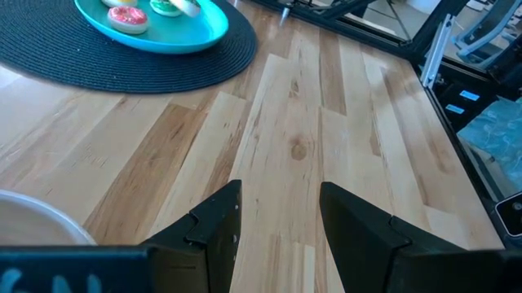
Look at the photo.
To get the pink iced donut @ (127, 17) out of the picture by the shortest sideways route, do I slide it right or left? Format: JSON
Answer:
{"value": "left"}
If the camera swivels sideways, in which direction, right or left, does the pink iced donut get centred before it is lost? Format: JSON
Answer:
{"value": "left"}
